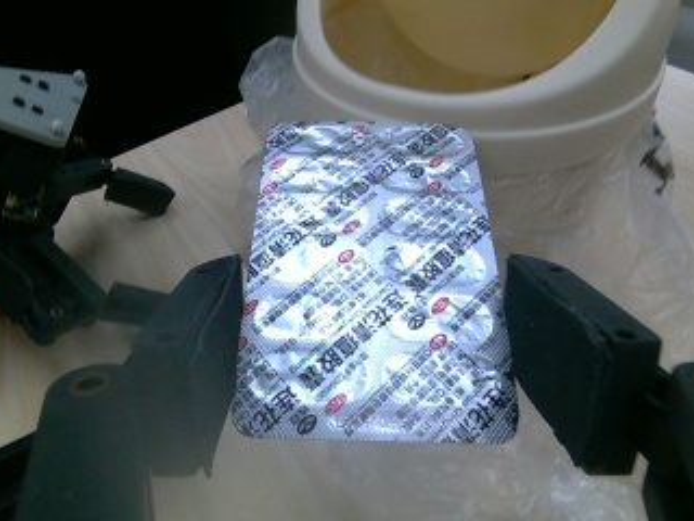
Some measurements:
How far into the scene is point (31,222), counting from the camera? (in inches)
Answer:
Around 8.9 inches.
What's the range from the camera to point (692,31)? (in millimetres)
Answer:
Around 1712 millimetres.
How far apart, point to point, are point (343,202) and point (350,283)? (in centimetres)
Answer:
Around 1.9 centimetres.
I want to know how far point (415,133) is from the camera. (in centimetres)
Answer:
Around 12.1 centimetres.
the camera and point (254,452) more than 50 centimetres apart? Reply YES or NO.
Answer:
NO.
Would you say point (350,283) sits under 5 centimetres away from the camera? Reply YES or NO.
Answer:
NO.
